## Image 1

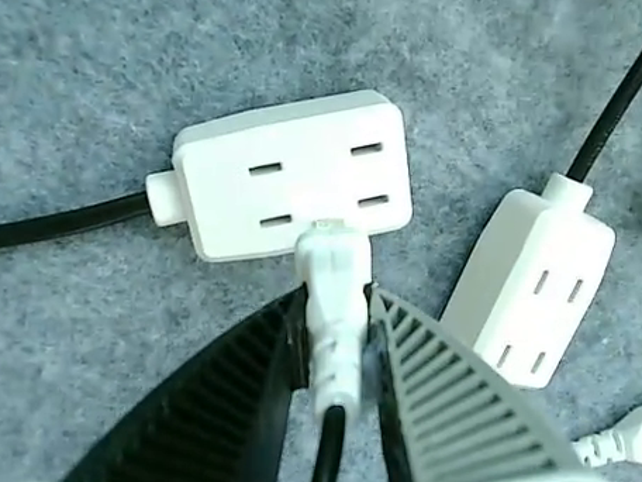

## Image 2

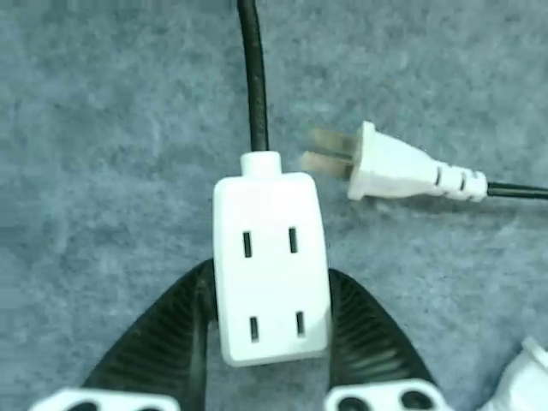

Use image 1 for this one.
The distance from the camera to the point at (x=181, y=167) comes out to 14 centimeters.
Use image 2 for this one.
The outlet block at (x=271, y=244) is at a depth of 11 centimeters.
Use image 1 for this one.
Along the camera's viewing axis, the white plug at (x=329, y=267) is 13 centimeters out.
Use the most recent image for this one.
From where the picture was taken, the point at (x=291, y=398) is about 16 centimeters away.
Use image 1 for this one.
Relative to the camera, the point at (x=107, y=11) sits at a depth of 14 centimeters.
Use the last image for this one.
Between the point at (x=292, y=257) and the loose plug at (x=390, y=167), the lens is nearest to the point at (x=292, y=257).
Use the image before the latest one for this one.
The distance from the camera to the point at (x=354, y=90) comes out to 16 centimeters.
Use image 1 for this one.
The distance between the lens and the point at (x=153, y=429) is 9 centimeters.
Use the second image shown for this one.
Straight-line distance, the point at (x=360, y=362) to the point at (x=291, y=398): 8 centimeters.
